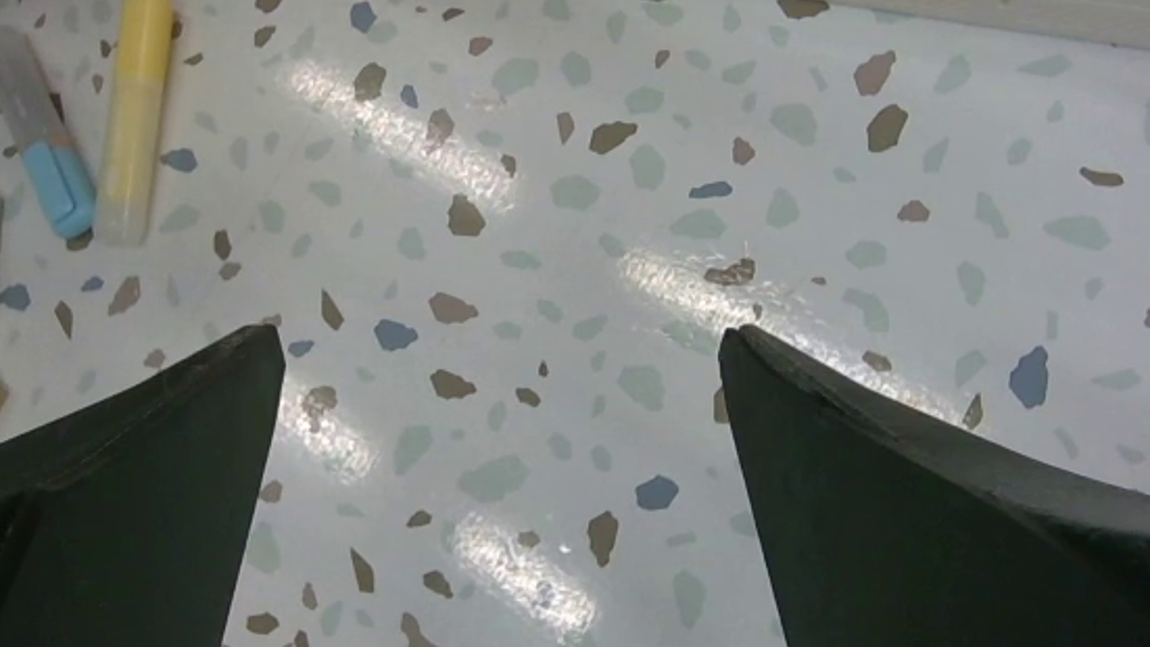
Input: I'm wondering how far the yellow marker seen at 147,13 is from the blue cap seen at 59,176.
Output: Taking depth into account, the blue cap seen at 59,176 and the yellow marker seen at 147,13 are 0.085 meters apart.
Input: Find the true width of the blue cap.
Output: From the image, the width of the blue cap is estimated at 0.024 meters.
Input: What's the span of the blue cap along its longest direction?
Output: At its longest, the blue cap measures roughly 0.046 meters.
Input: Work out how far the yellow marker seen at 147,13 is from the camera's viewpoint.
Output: From the viewpoint of this photo, the yellow marker seen at 147,13 is 0.377 meters away.
